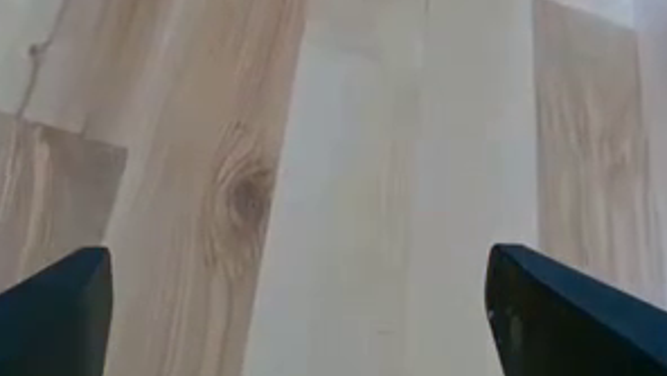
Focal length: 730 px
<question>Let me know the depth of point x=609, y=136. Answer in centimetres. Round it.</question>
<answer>28 cm</answer>
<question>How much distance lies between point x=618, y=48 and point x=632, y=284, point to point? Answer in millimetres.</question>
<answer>100 mm</answer>
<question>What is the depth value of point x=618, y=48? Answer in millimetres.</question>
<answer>302 mm</answer>
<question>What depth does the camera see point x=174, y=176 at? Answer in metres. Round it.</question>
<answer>0.22 m</answer>
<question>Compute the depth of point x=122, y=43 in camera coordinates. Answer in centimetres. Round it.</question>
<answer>23 cm</answer>
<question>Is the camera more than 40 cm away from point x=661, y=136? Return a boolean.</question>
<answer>false</answer>
